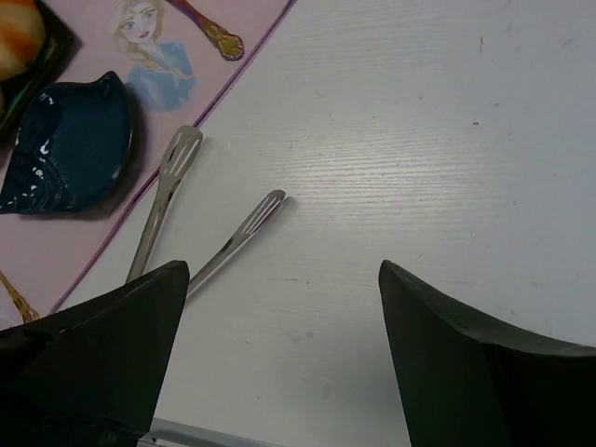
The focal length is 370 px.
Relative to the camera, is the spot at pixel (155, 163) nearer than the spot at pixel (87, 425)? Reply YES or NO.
NO
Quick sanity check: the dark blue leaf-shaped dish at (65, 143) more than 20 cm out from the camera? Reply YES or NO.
YES
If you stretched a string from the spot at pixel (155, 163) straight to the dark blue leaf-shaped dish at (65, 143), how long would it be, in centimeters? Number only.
11.4
